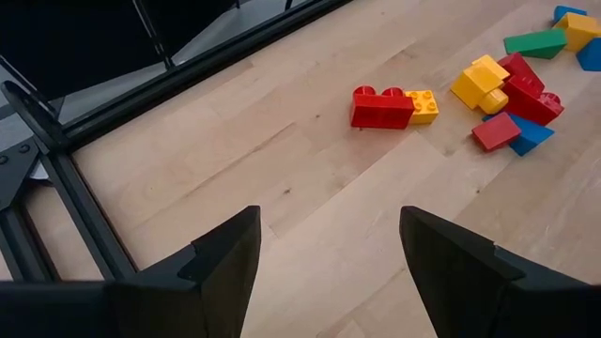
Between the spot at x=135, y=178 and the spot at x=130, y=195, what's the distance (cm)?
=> 1.9 centimeters
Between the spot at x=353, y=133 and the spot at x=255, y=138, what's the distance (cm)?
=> 11.0 centimeters
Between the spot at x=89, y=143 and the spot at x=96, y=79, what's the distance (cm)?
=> 110.5 centimeters
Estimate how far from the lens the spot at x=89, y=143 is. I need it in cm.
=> 32.8 centimeters
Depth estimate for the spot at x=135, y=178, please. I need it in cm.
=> 31.2 centimeters
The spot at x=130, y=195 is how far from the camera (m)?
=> 0.304 meters
